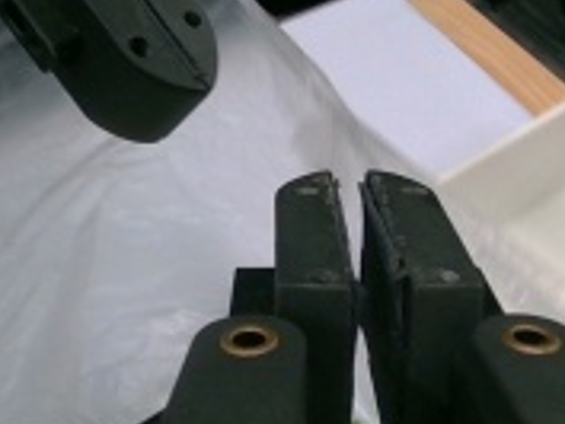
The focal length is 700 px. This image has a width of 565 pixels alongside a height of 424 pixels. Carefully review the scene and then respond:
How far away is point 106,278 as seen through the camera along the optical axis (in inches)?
15.67

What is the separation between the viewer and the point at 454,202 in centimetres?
38.1

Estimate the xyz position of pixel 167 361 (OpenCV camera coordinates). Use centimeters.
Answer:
(-6.0, 8.0, 37.1)

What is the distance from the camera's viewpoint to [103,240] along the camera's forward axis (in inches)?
16.08

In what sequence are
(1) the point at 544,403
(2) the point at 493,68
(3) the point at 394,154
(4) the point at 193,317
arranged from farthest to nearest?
(2) the point at 493,68, (3) the point at 394,154, (4) the point at 193,317, (1) the point at 544,403

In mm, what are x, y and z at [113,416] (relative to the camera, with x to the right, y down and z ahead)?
(-86, 104, 358)

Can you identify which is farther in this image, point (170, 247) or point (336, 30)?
point (336, 30)

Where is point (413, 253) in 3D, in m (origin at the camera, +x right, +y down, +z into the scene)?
(0.016, 0.005, 0.083)

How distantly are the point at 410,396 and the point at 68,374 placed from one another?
1.066 feet

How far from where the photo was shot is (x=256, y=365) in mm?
68

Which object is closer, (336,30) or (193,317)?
(193,317)

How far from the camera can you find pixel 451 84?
521 mm

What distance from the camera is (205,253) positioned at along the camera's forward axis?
0.404 metres

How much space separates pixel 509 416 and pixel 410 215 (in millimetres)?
36

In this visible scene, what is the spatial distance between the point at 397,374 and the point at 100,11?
0.229 feet

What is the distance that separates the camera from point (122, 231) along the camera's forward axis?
41.2 centimetres

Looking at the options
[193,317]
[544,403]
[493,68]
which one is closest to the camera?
[544,403]

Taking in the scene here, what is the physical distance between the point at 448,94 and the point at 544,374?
18.60 inches

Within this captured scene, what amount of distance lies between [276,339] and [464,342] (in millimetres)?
20

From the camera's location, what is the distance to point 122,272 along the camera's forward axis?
0.400 meters

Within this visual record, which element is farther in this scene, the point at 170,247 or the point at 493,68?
the point at 493,68

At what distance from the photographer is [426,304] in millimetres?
77
